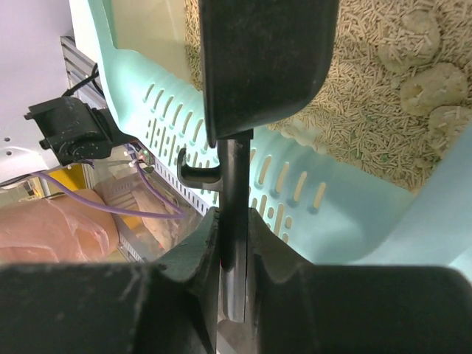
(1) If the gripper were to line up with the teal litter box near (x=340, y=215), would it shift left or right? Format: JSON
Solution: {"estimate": "right"}
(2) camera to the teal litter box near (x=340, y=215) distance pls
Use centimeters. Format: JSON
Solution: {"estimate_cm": 15.3}
